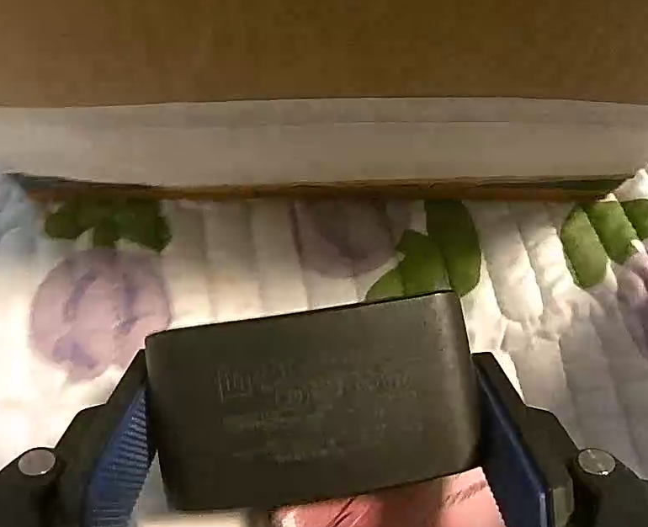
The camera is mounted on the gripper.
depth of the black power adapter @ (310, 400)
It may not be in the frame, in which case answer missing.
9.5 cm.
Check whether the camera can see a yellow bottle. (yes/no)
No.
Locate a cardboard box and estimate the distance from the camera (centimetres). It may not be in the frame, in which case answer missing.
(301, 21), 8.3 cm
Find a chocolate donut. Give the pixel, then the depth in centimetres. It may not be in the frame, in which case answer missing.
missing
